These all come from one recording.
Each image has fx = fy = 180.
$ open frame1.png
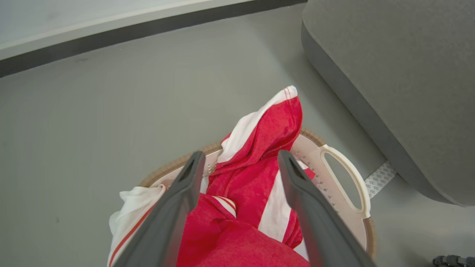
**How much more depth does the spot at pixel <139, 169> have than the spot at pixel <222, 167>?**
0.091 m.

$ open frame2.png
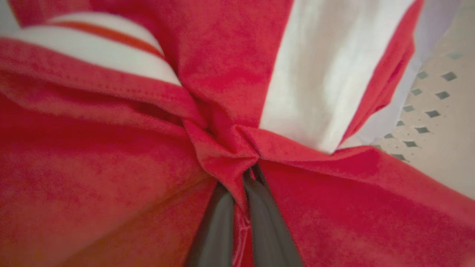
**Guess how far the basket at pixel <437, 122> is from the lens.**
0.104 m.

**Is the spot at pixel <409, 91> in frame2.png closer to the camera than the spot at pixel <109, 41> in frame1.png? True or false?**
True.

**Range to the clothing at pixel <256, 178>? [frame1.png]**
0.273 m.

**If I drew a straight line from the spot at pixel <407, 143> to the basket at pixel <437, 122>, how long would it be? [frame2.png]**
0.021 m.

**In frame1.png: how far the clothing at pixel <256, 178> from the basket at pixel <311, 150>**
0.103 m.

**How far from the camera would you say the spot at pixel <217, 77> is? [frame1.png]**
0.493 m.

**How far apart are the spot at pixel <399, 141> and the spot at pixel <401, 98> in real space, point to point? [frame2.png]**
0.032 m.

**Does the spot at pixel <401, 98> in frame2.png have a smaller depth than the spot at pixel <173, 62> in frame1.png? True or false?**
True.

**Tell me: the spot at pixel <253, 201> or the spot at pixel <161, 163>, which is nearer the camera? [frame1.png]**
The spot at pixel <253, 201>.

